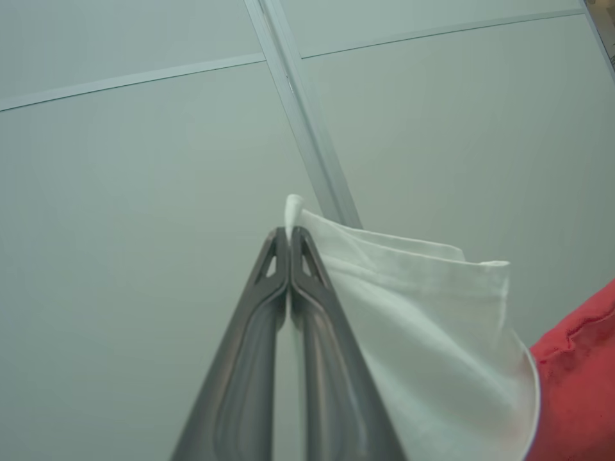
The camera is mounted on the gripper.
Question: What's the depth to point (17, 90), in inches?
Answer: 17.5 in.

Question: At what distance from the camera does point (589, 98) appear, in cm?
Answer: 85.3 cm.

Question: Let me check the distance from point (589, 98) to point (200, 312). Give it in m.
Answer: 1.104 m.

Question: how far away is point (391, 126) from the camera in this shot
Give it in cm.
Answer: 69.4 cm.

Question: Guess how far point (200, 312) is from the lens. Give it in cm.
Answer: 51.4 cm.

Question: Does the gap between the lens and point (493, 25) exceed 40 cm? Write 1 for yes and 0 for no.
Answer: 1

